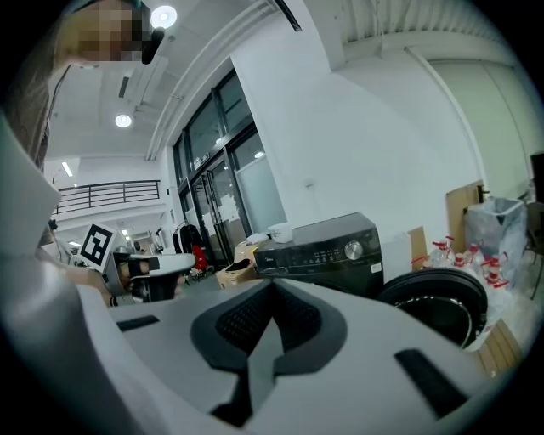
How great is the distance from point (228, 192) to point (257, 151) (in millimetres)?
965

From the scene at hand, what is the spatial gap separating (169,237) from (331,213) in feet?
16.512

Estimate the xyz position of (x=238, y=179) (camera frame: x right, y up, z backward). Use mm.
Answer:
(-620, 668, -2286)

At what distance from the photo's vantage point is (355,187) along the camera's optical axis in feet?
3.556

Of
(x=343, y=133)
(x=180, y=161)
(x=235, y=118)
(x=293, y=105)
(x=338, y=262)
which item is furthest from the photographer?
(x=180, y=161)

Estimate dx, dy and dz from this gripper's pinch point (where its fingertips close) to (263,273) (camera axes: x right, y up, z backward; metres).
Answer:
(-0.040, -0.256, -0.545)

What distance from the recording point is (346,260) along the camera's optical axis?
1.419 ft

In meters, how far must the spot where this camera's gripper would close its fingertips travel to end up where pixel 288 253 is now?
0.467

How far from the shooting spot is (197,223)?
319.3cm

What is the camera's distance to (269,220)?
6.777ft

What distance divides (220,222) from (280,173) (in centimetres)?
182.5

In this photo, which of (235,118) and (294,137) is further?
(235,118)

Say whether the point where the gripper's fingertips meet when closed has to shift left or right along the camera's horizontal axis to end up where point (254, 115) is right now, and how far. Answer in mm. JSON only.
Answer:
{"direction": "left", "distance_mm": 232}

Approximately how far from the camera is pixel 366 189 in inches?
40.62

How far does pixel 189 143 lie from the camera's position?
10.598 ft

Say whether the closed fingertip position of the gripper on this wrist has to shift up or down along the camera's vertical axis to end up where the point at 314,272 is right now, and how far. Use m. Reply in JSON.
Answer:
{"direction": "down", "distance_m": 0.185}

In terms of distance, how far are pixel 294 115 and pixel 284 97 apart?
325 mm

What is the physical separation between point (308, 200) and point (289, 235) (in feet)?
2.684

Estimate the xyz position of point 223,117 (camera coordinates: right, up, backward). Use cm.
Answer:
(-109.6, 220.9, -236.8)

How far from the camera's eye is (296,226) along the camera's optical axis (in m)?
1.469

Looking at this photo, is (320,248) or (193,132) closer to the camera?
(320,248)

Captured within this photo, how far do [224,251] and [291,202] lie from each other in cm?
198.8

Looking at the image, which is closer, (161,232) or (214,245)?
(214,245)

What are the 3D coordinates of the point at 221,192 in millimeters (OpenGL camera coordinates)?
(-1054, 486, -2553)

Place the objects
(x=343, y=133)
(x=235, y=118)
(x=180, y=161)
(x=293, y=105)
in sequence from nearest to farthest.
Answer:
(x=343, y=133) → (x=293, y=105) → (x=235, y=118) → (x=180, y=161)

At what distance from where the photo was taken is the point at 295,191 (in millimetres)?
1408

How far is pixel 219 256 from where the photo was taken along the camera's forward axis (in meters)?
2.906
